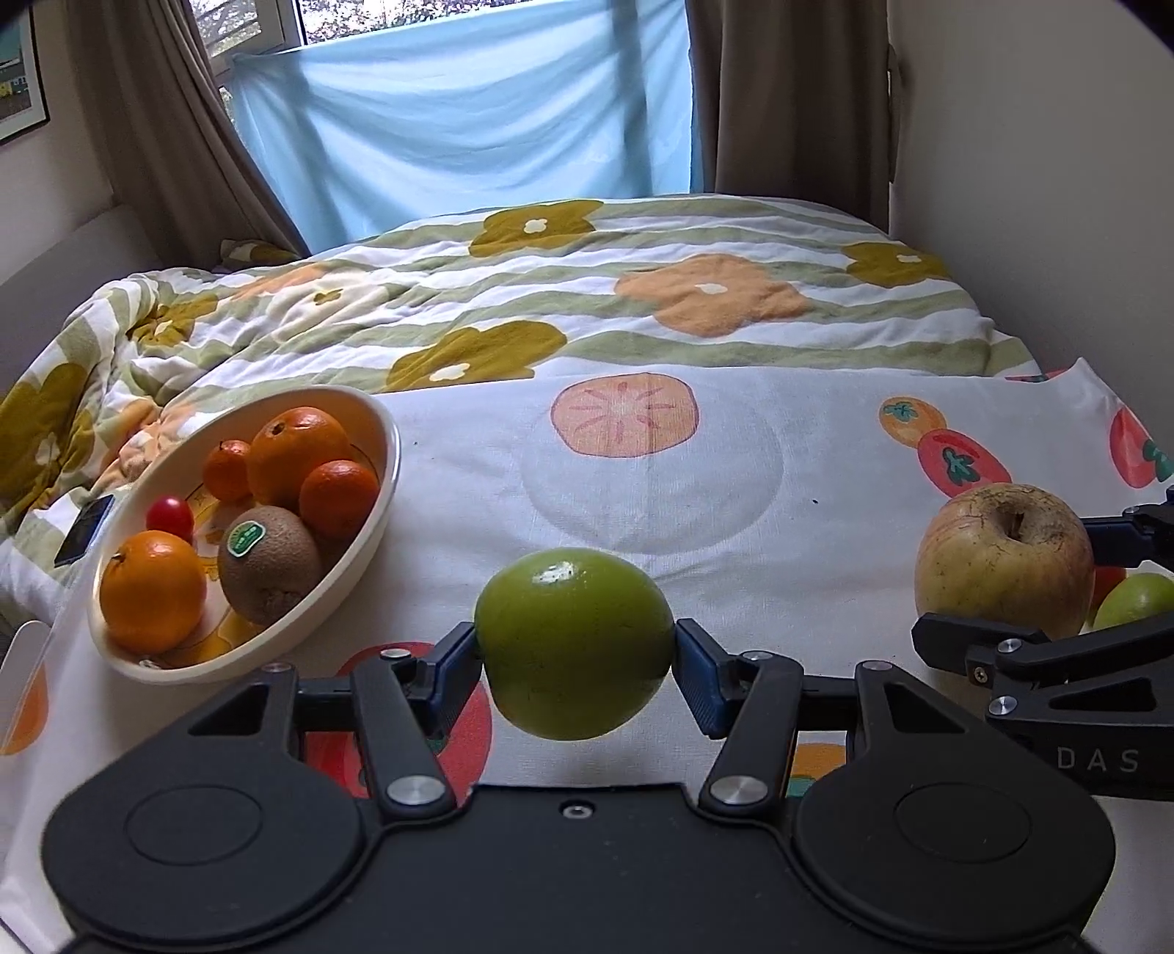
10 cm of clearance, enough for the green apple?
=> yes
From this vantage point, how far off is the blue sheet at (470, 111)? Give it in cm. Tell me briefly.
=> I'd estimate 116.5 cm.
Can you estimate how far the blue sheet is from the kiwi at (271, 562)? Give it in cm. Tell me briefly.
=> ~147.0 cm
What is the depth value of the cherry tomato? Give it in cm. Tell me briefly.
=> That's 24.4 cm.
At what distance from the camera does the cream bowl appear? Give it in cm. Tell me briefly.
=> Approximately 20.7 cm.
